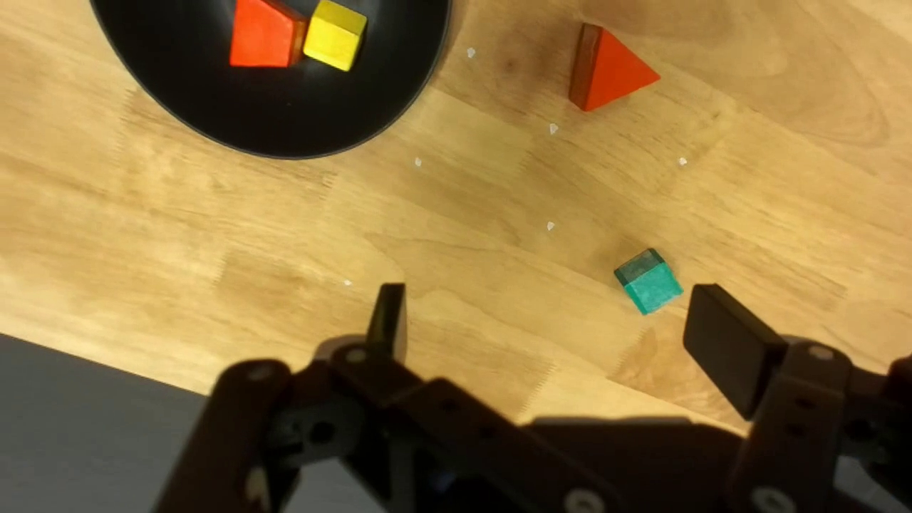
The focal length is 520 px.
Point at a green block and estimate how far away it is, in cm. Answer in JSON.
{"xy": [644, 275], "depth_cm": 37.5}
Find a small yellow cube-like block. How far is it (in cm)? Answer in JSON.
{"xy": [337, 23], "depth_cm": 29.5}
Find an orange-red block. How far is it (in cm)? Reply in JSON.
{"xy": [613, 73], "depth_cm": 29.7}
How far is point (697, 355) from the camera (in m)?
0.15
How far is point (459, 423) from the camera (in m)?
0.09
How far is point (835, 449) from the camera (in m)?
0.08
